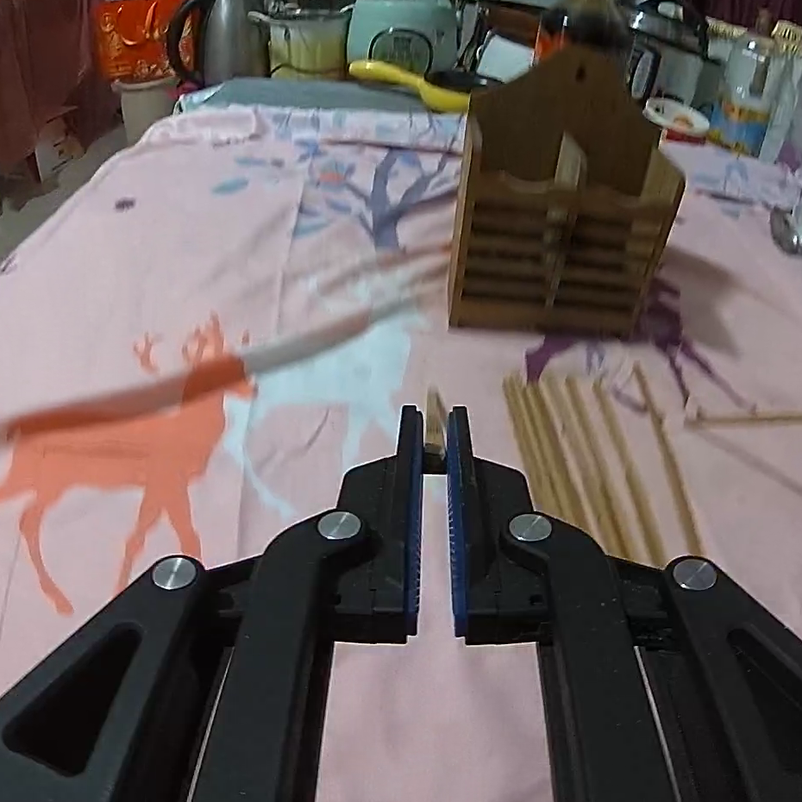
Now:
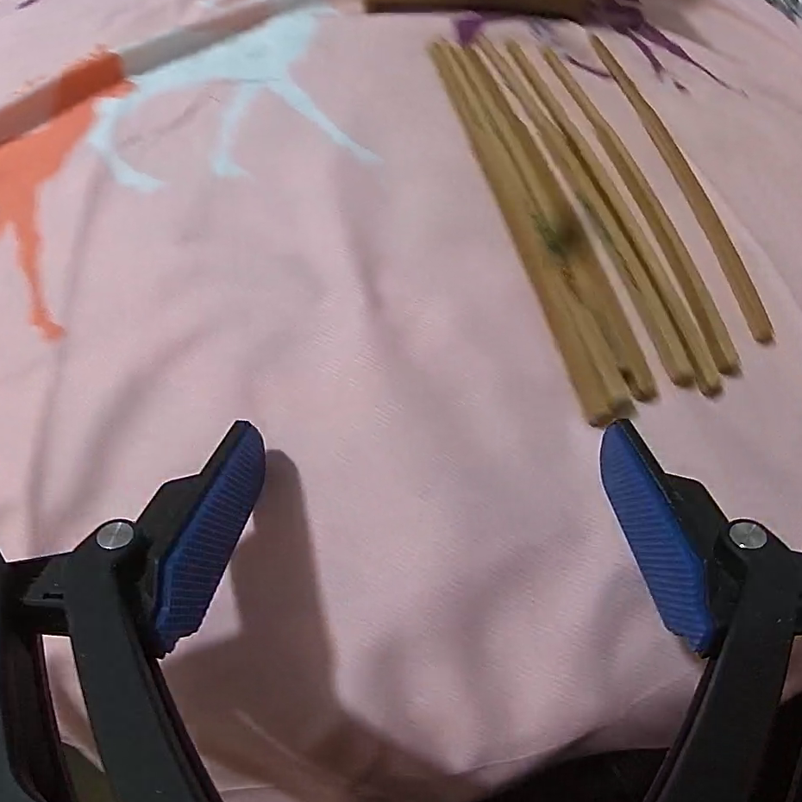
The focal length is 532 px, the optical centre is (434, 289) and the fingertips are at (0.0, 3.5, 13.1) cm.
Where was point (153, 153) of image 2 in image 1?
[287, 478]
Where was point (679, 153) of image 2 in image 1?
[686, 500]
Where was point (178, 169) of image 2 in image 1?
[310, 500]
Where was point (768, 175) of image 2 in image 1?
[755, 504]
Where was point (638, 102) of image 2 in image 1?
[663, 443]
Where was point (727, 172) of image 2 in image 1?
[722, 507]
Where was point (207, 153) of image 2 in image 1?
[332, 487]
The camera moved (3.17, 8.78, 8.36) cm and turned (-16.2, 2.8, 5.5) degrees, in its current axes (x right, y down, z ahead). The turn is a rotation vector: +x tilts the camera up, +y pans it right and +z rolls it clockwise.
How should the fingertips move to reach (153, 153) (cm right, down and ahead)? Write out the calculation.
Match in image 1: (287, 478)
Lens distortion: too large to triangulate
Depth ≈ 19.2 cm
Right of the camera ≈ -11.6 cm
Down from the camera ≈ -5.6 cm
From the fingertips = (right, down, depth) - fingertips = (-11.6, -5.6, 19.2) - (0.0, 3.5, 13.1) = (-11.6, -9.1, 6.1) cm
Would the fingertips close on that exact spot? no
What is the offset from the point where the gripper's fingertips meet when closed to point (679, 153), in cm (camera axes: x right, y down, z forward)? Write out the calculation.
Match in image 1: (686, 500)
Lens distortion: too large to triangulate
Depth ≈ 21.7 cm
Right of the camera ≈ 11.1 cm
Down from the camera ≈ -6.1 cm
From the fingertips = (right, down, depth) - fingertips = (11.1, -6.1, 21.7) - (0.0, 3.5, 13.1) = (11.1, -9.6, 8.6) cm
Would the fingertips close on that exact spot? no
